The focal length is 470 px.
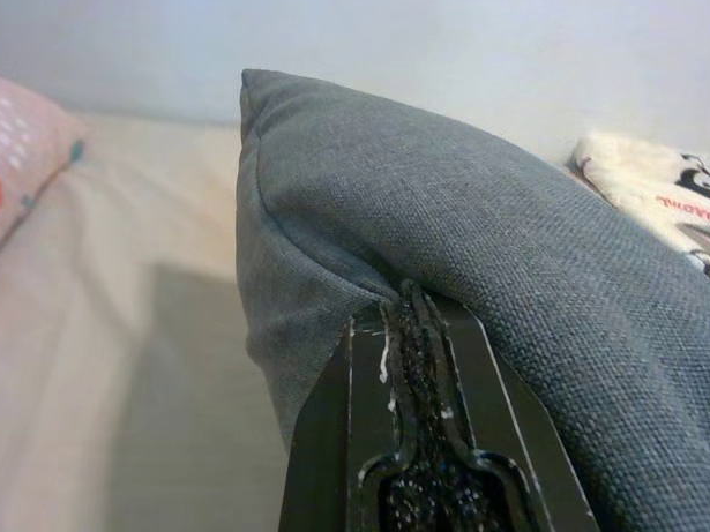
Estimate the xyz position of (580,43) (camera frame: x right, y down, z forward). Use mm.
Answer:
(411, -406, 837)

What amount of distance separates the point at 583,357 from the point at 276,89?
0.777 ft

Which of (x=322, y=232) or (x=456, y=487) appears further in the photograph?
(x=322, y=232)

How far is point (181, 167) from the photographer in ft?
2.23

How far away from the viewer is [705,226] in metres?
0.77

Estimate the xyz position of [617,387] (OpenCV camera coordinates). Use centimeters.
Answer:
(4.1, 1.9, 7.2)

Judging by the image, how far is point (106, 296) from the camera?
0.45 meters

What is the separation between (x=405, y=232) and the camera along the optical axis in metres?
0.11

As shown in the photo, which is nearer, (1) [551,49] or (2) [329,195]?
(2) [329,195]

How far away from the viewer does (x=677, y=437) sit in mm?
67

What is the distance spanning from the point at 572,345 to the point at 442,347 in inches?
0.88

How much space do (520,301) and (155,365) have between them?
37.7 cm

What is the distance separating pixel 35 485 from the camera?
11.97 inches

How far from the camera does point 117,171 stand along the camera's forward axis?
634 mm

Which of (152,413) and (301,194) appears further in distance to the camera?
(152,413)

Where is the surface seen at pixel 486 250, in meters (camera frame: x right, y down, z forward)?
(0.027, -0.003, 0.095)

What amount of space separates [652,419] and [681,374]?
1.8 cm

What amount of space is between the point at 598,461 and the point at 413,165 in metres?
0.09

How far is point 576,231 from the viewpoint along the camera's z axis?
104 mm

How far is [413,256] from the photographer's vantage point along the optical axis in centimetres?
10.6

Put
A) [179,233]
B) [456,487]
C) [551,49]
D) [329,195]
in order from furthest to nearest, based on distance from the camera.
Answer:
[551,49], [179,233], [329,195], [456,487]

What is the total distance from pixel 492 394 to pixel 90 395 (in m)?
0.38

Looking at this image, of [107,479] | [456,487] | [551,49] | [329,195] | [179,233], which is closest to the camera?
[456,487]
